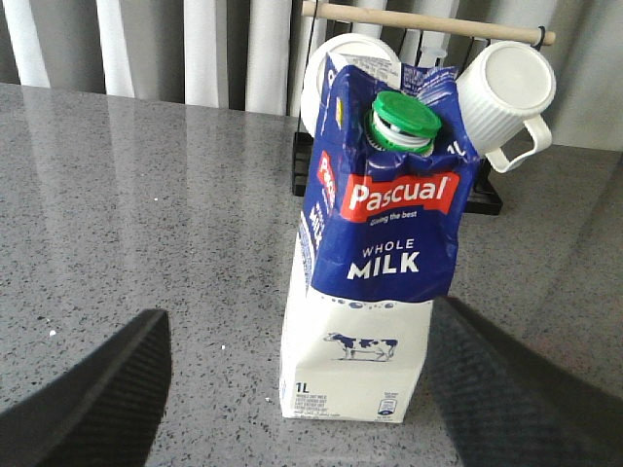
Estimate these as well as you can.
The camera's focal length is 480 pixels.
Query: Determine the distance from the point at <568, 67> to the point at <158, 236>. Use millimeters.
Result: approx 593 mm
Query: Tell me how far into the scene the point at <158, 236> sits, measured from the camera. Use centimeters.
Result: Around 42.0 cm.
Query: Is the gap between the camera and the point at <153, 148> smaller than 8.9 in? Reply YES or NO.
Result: NO
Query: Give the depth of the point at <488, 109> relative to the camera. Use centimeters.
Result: Its depth is about 41.9 cm.
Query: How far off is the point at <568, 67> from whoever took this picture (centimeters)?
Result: It's 67.0 cm away.
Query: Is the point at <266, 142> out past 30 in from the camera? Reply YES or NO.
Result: NO
